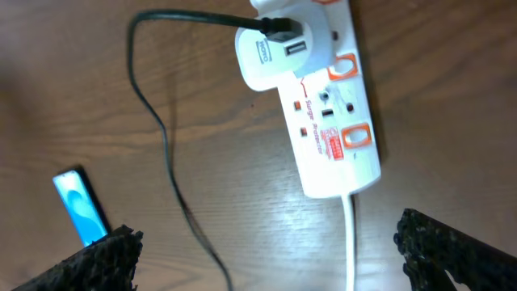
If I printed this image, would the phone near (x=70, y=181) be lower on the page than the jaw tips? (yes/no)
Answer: No.
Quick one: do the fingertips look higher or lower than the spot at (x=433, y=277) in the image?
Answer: The fingertips are higher in the image.
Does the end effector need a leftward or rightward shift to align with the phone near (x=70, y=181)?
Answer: Horizontally, the phone near (x=70, y=181) is offset from the gripper to the left.
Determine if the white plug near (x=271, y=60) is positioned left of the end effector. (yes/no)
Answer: no
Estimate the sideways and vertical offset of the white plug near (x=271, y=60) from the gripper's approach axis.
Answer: The alignment correction needed for the white plug near (x=271, y=60) in gripper coordinates is 1.0cm to the right and 4.9cm up.
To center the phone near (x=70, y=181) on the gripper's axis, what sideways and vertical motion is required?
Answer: To line the gripper up with the phone near (x=70, y=181) in its own frame, it should move 28.3cm to the left and 14.3cm down.
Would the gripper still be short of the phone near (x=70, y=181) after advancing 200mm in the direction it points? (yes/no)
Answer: yes
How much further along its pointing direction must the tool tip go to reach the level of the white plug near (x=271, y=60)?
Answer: The forward offset of the white plug near (x=271, y=60) from the gripper's fingertips along the gripper's pointing direction is 11.4cm.
